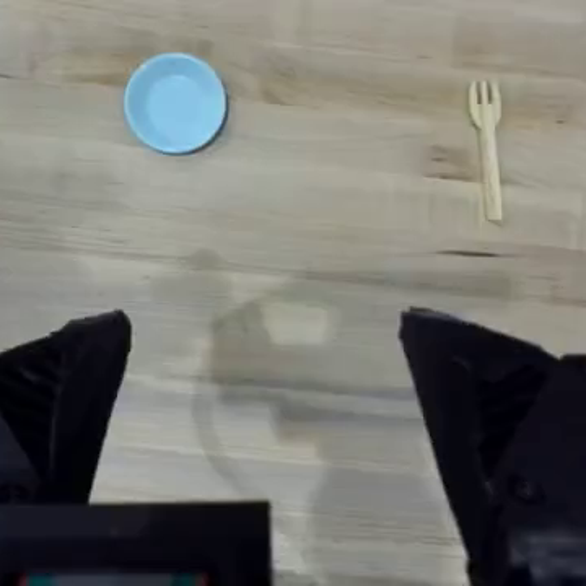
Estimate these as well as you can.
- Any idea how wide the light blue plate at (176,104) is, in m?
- Around 0.080 metres.
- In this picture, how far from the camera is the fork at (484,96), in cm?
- Around 48.0 centimetres.
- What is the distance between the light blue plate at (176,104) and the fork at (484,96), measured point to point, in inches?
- Around 9.7 inches.
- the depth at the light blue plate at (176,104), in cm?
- Around 47.0 centimetres.
